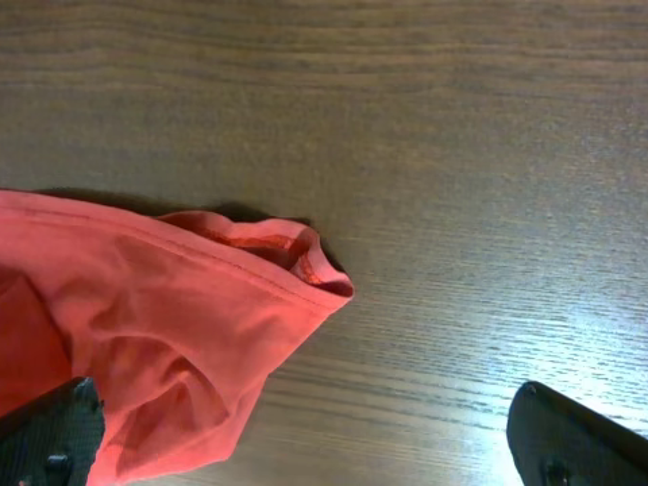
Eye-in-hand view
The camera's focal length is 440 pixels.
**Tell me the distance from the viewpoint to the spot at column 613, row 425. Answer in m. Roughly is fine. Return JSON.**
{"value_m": 0.07}

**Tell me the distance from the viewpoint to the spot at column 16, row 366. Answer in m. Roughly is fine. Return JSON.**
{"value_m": 0.22}

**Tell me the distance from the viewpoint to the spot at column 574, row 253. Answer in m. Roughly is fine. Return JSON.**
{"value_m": 0.20}

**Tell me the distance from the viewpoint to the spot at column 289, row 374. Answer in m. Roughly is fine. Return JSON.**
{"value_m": 0.24}

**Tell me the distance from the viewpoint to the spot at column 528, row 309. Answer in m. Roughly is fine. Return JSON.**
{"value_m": 0.21}

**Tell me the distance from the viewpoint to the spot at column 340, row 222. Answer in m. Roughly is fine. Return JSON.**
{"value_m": 0.21}

